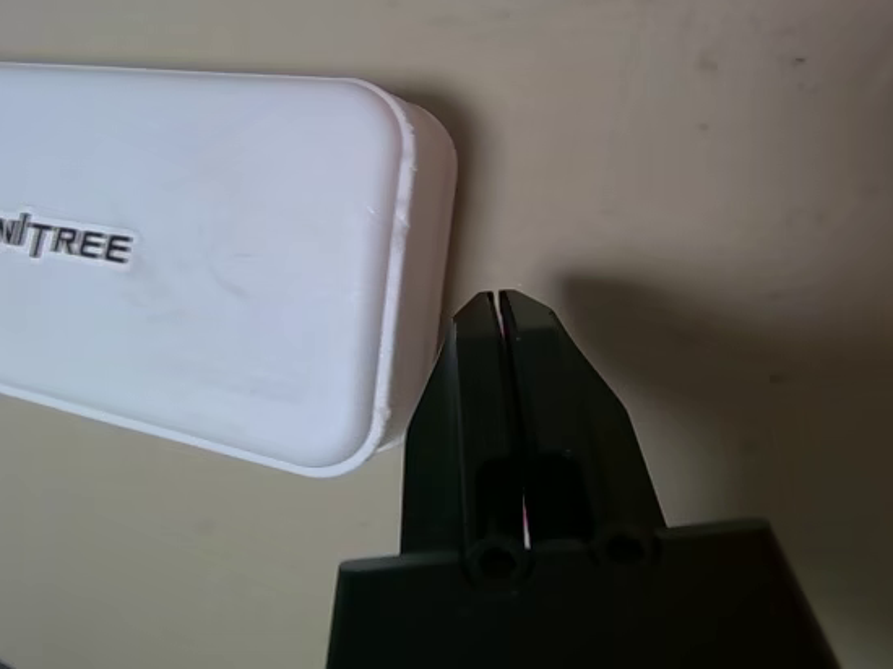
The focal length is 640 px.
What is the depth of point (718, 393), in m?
0.143
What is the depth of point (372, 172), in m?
0.139
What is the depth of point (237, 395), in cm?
14.8
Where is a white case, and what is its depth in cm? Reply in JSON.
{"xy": [220, 246], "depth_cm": 15.1}
